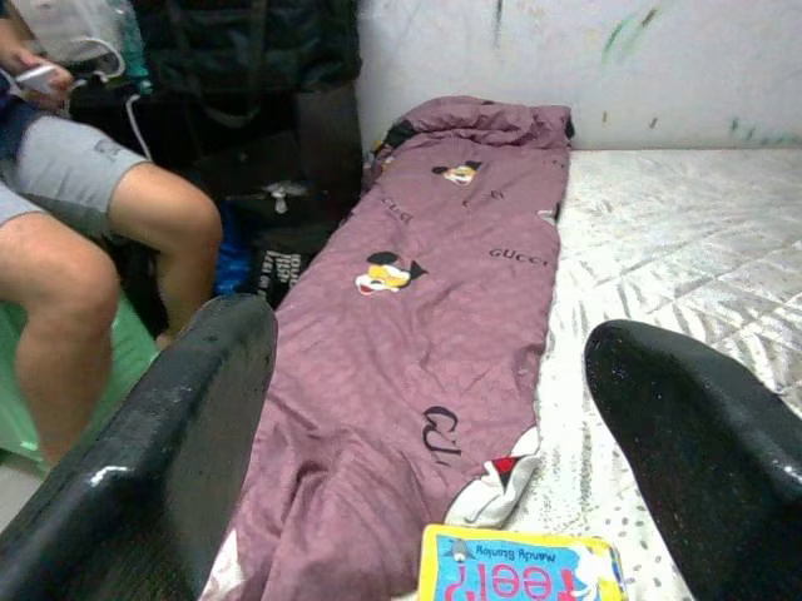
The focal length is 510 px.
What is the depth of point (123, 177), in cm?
87.5
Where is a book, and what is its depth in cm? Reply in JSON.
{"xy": [521, 571], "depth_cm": 42.4}
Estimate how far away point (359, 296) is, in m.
0.804
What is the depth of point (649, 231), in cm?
93.2
